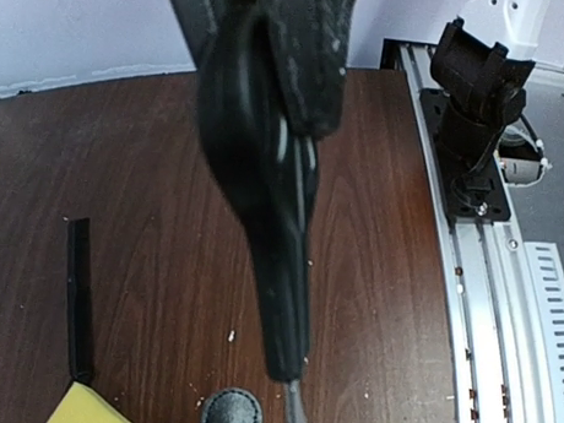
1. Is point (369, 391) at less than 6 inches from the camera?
No
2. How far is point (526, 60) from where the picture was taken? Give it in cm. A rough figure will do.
29 centimeters
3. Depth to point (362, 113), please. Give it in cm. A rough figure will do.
47 centimeters
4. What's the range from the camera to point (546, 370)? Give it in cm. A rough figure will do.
28 centimeters
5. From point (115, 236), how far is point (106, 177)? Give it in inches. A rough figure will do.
3 inches
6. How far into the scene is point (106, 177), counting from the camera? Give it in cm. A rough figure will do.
44 centimeters
